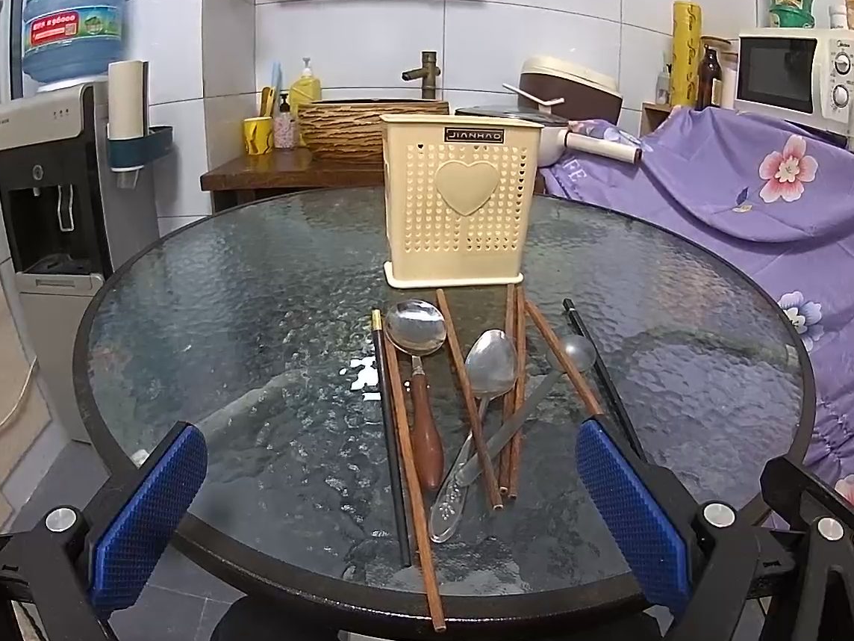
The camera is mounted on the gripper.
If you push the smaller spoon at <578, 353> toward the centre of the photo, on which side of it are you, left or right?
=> right
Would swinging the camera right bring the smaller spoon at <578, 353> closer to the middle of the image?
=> yes
